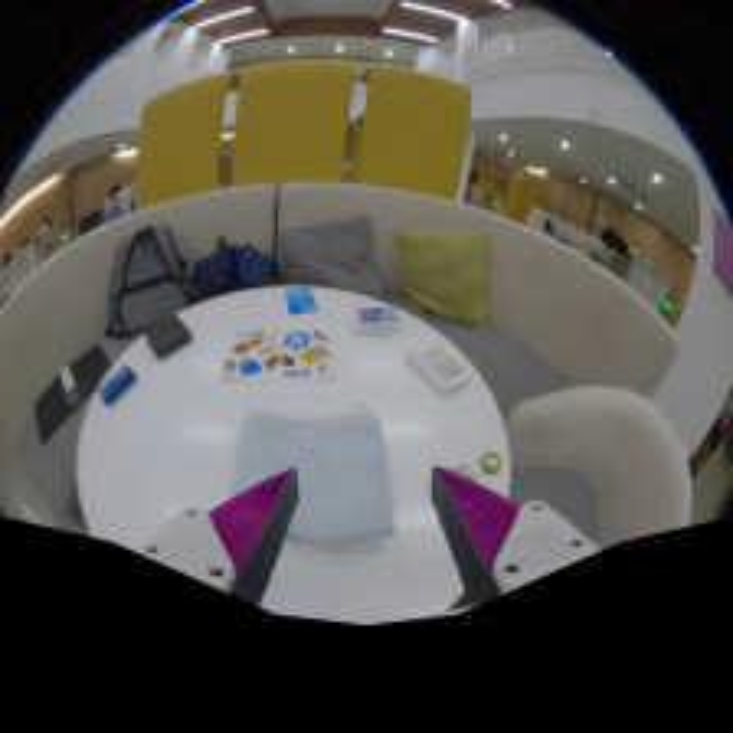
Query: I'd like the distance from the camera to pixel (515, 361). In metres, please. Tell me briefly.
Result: The camera sees pixel (515, 361) at a depth of 1.047m.
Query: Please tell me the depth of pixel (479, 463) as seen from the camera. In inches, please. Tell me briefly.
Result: The z-distance from the camera to pixel (479, 463) is 15.9in.
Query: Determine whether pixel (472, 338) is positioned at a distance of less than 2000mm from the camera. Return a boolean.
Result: true
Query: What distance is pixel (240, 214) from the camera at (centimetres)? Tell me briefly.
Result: Pixel (240, 214) lies at roughly 110.1cm from the camera.
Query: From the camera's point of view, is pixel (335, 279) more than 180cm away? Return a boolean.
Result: false
